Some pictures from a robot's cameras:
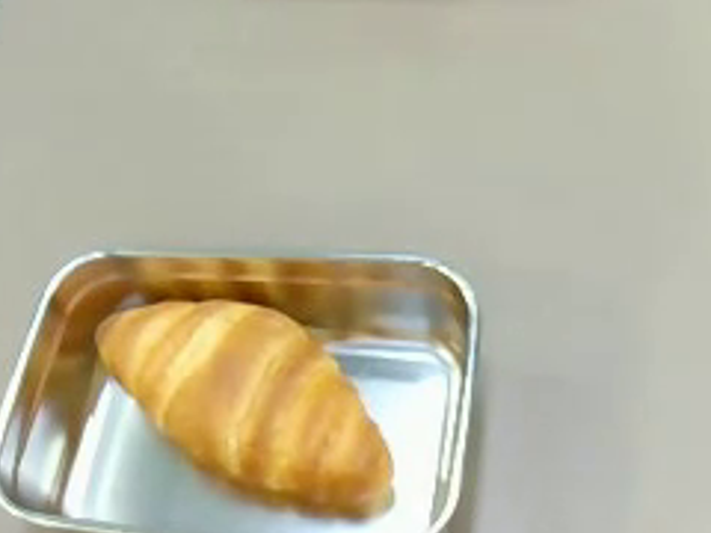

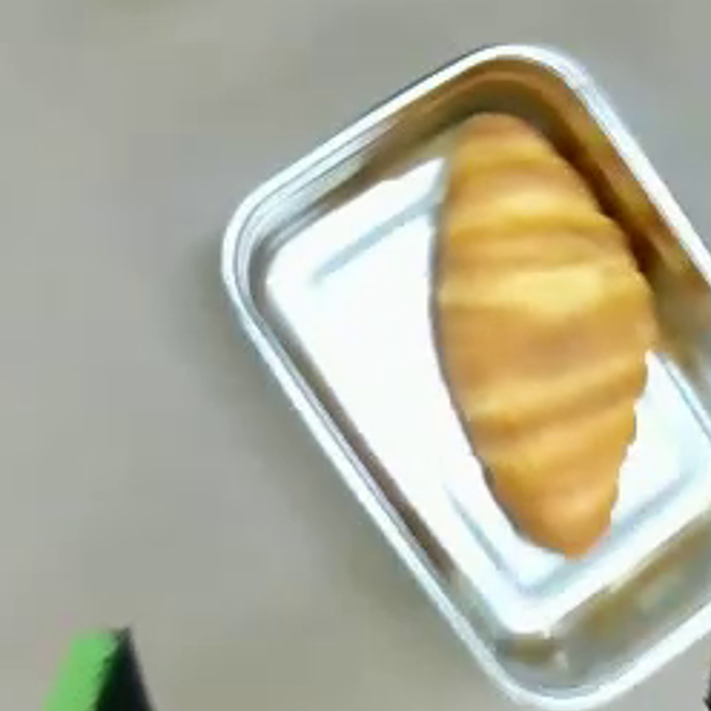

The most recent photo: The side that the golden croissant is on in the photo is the right.
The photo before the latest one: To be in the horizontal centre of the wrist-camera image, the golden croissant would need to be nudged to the right.
